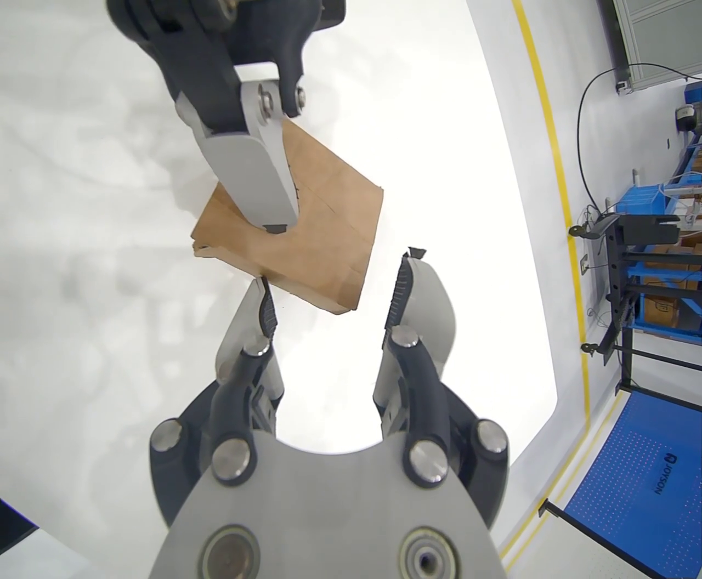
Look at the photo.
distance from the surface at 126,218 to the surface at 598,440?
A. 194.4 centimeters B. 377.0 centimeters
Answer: B. 377.0 centimeters
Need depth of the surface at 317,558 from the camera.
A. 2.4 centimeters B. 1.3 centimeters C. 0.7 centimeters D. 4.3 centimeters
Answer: D. 4.3 centimeters
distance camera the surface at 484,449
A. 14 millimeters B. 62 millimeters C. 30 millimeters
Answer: B. 62 millimeters
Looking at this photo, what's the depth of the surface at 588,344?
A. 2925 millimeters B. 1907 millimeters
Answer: B. 1907 millimeters
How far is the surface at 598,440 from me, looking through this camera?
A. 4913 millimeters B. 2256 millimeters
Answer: B. 2256 millimeters
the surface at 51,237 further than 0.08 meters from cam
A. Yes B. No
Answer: A. Yes
